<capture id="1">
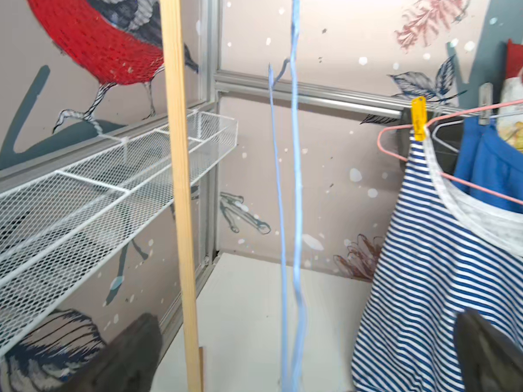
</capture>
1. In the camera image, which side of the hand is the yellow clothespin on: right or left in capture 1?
right
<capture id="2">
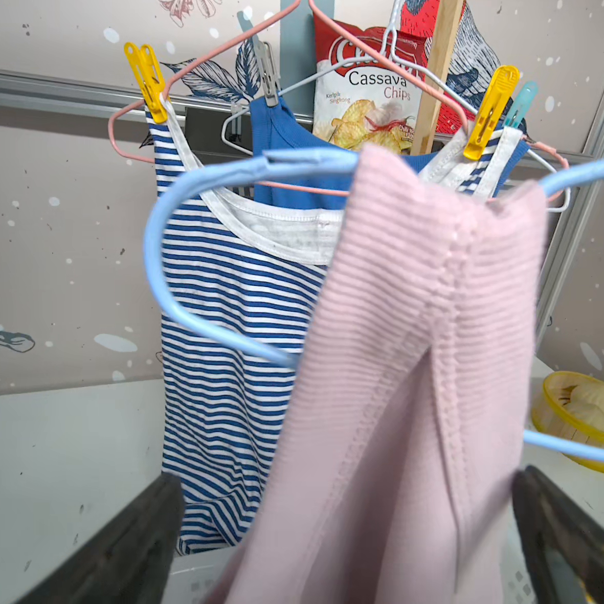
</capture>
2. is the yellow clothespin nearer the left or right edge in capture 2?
right
